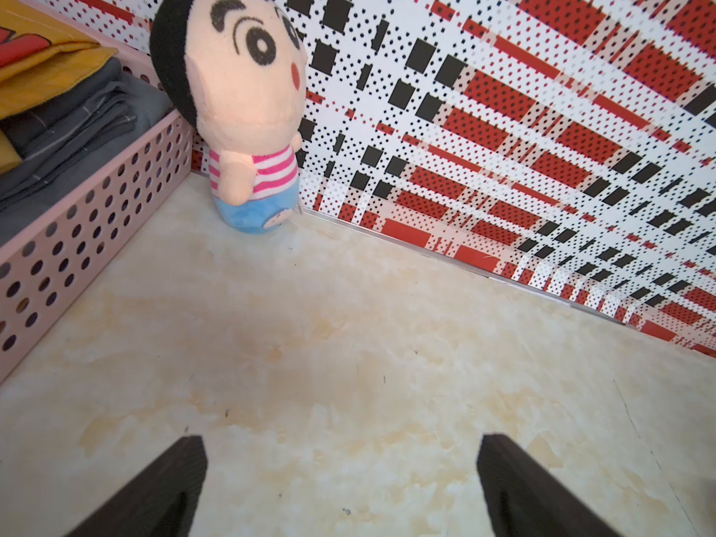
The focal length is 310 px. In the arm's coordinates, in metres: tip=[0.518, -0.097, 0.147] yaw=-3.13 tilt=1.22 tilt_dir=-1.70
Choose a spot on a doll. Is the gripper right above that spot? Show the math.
Doll: at (230, 56)
Going straight down, the gripper lands at: (260, 510)
Error right in the picture ≈ -0.079 m
Error up in the picture ≈ 0.197 m
Picture right, in the arm's axes = (cos(yaw), sin(yaw)) = (cos(-3.13), sin(-3.13)) = (-1.000, -0.012)
Picture up, in the arm's axes = (-sin(yaw), cos(yaw)) = (0.012, -1.000)
Move = error right × picture right + error up × picture up = -0.079 × (-1.000, -0.012) + 0.197 × (0.012, -1.000) = (0.081, -0.196) m
New position = tip + move = (0.518, -0.097) + (0.081, -0.196) = (0.599, -0.293) m
Length of the move = √(0.081² + (-0.196)²) = 0.212 m
Lined up (within 0.02 m)? 0.212 ≥ 0.02, so no
